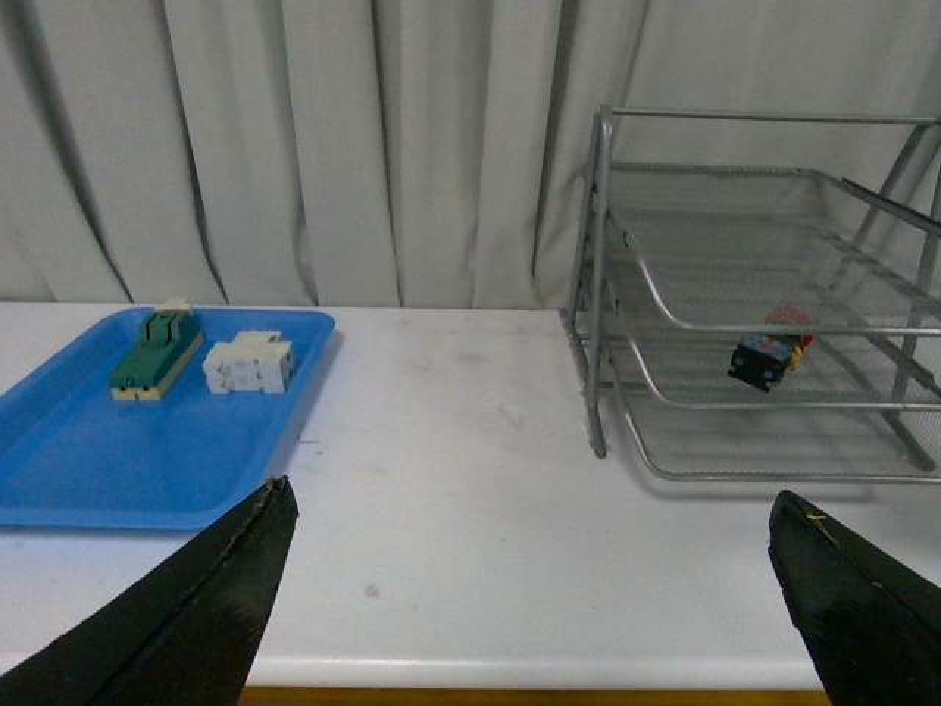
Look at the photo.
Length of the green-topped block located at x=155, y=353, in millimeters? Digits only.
116

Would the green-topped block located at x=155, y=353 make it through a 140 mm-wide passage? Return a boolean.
true

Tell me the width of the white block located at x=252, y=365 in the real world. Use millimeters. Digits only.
85

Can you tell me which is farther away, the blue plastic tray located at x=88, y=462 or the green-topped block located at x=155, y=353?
green-topped block

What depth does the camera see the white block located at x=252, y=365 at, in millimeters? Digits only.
566

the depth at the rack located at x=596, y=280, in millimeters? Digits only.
511

